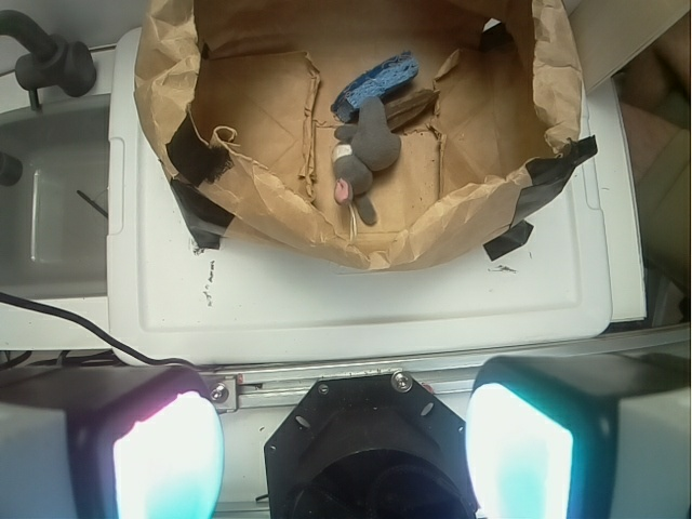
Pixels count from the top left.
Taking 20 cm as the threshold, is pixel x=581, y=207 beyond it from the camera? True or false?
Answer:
true
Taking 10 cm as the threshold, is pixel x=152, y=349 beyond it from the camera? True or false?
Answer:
true
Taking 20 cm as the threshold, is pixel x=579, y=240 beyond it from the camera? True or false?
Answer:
true
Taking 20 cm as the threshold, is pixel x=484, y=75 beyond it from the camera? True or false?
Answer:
true
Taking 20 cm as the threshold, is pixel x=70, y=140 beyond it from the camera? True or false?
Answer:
true
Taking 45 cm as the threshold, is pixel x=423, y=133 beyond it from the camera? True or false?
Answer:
false
